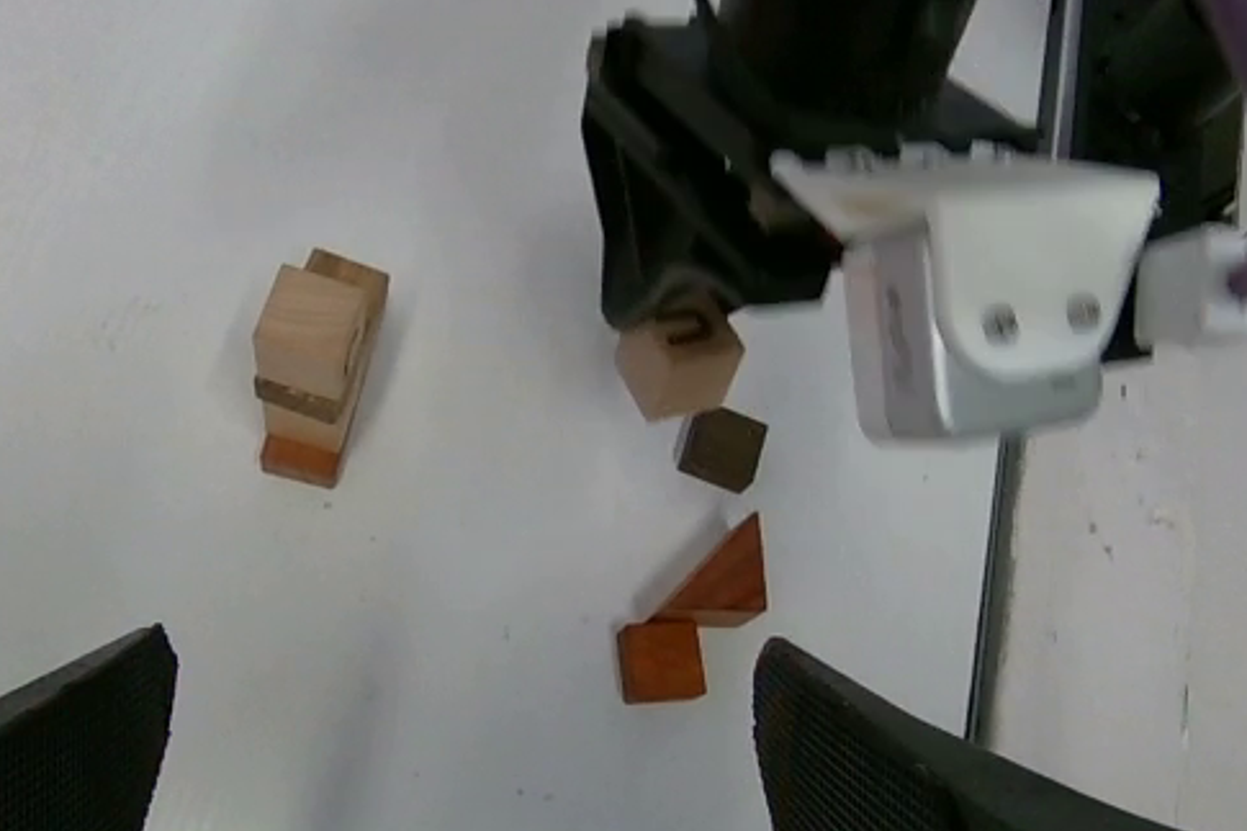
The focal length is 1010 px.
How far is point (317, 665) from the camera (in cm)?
38.3
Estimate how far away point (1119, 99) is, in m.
0.532
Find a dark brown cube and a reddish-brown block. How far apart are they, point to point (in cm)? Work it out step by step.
Dark brown cube: at (721, 441), depth ≈ 42.6 cm
Reddish-brown block: at (659, 652), depth ≈ 39.3 cm
Gap in the image plane ≈ 9.1 cm
Depth gap = 42.6 - 39.3 = 3.3 cm
Straight-line distance = sqrt(gap in the image plane^2 + depth gap^2) = sqrt(9.1^2 + 3.3^2) = 9.7 cm
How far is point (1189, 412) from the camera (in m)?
0.488
